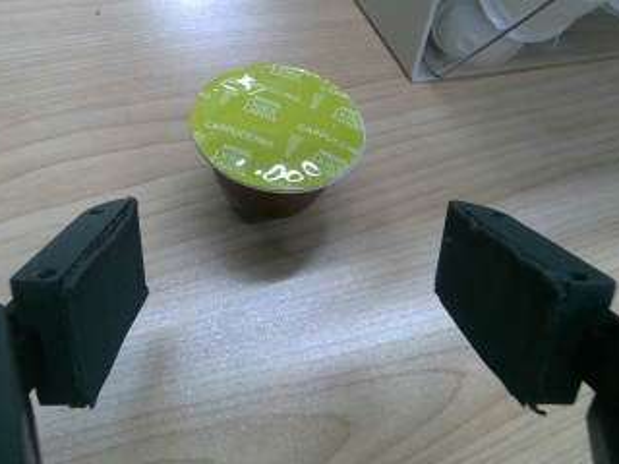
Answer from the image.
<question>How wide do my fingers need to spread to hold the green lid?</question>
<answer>roughly 53 mm</answer>
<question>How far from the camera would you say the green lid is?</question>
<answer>roughly 127 mm</answer>
